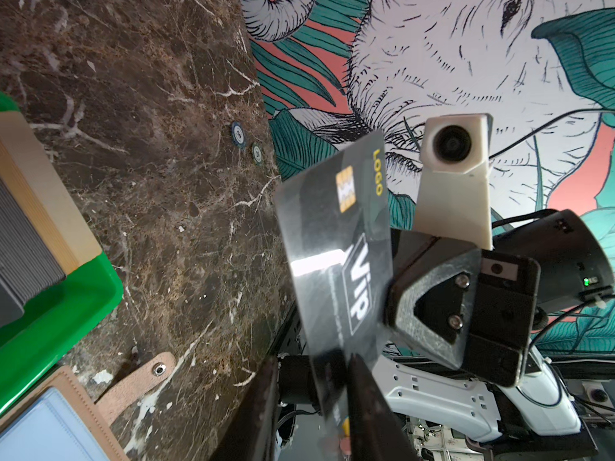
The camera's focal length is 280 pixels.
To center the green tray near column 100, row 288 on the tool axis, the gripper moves 13.9 centimetres to the left and 4.1 centimetres down.
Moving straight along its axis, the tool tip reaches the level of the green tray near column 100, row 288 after 8.7 centimetres.
